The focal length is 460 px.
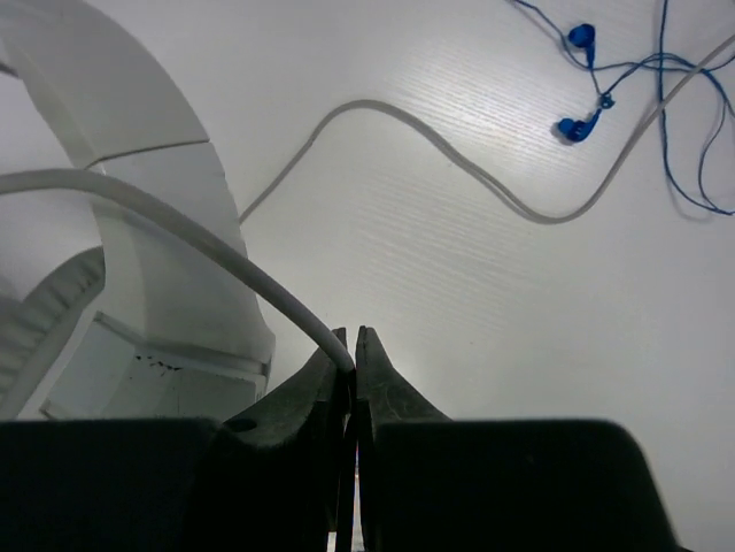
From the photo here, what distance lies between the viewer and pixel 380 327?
37.6 cm

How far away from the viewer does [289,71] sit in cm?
34.3

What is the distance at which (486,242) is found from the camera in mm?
364

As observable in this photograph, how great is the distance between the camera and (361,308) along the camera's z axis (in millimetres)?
374

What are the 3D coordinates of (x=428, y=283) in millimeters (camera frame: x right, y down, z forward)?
(48, 3, 370)

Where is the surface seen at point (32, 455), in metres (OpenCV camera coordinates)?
(-0.024, 0.013, 0.032)

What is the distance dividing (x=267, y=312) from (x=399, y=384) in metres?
0.294

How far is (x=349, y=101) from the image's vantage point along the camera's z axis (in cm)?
34.6

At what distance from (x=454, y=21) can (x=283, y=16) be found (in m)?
0.128

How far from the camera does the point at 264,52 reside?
13.40 inches

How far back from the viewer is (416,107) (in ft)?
1.138

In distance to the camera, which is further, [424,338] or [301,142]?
[424,338]

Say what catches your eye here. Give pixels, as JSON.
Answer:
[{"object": "headband", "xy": [128, 104]}, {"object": "thin white cable", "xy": [208, 236]}]

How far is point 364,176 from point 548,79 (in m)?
0.158

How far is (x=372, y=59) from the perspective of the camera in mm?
341

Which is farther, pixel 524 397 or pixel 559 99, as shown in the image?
pixel 524 397

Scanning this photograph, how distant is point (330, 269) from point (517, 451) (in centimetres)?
34.0

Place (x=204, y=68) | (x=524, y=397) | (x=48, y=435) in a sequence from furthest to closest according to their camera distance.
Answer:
(x=524, y=397) → (x=204, y=68) → (x=48, y=435)
